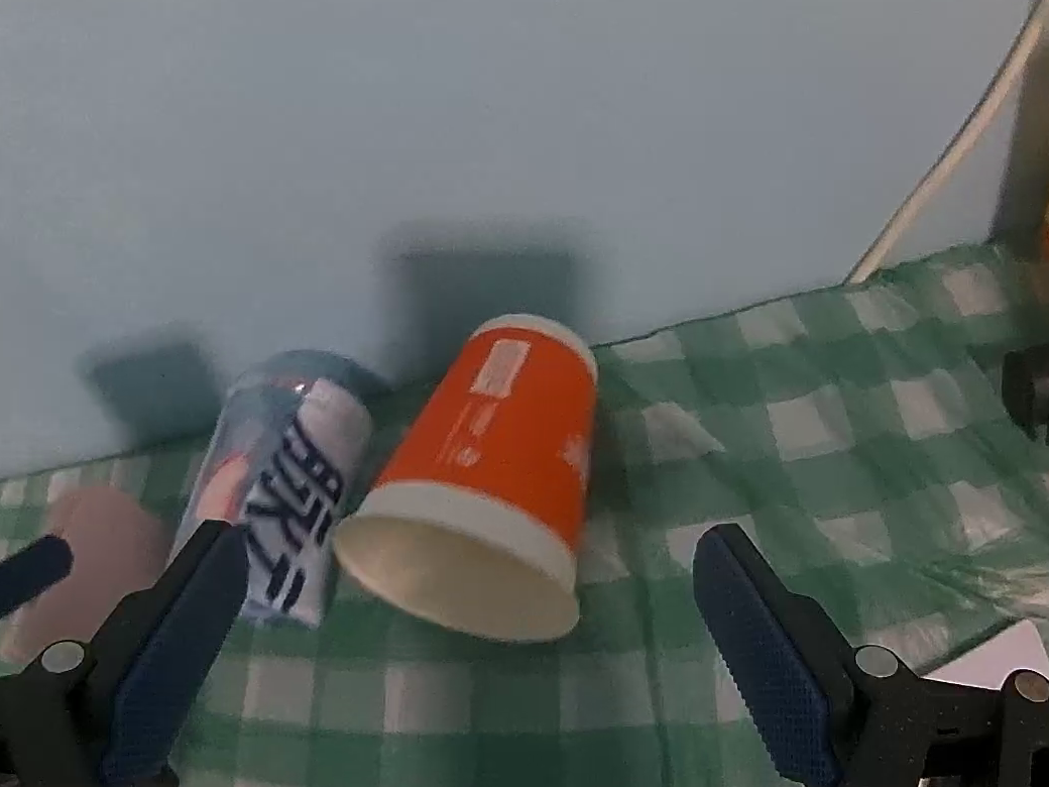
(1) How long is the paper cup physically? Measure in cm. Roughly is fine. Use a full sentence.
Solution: Along its longest axis, the paper cup measures 12 cm.
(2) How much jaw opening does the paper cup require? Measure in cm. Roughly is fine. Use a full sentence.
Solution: The paper cup measures 7 cm across.
